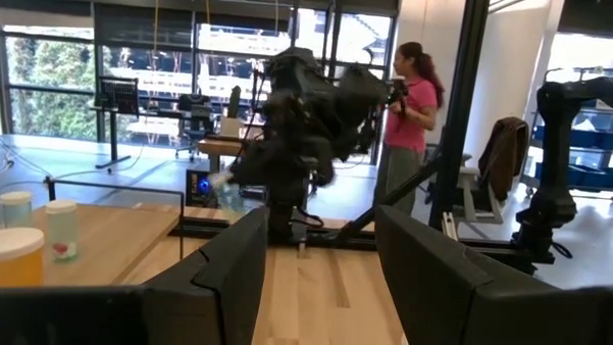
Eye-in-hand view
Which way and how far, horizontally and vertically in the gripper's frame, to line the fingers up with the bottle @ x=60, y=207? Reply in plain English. The gripper should go 24.2 centimetres left and 9.8 centimetres down.
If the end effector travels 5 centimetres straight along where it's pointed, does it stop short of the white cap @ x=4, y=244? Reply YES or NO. YES
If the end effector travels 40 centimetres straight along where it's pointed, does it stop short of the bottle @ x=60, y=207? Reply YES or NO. NO
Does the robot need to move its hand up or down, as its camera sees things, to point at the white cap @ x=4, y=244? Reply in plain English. Down from the camera's view.
